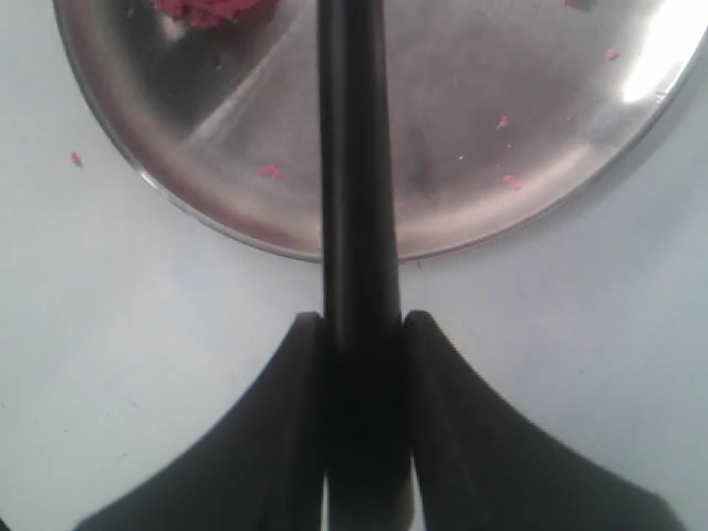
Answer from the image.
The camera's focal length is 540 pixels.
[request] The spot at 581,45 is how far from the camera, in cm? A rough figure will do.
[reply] I'd say 21 centimeters.
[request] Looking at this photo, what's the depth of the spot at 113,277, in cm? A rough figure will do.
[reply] Maybe 25 centimeters.
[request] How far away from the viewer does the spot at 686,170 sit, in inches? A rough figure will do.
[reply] Approximately 8 inches.
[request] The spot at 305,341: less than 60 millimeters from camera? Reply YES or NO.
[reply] NO
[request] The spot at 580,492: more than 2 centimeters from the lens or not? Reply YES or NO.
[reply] YES
